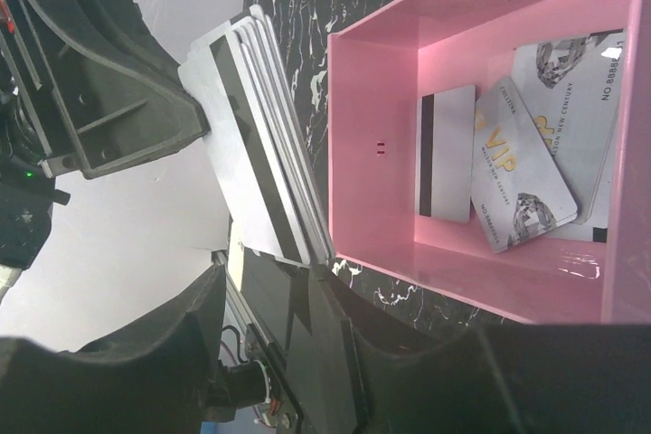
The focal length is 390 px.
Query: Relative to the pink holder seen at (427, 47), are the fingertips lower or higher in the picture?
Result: lower
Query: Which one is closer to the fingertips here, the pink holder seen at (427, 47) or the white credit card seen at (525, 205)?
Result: the white credit card
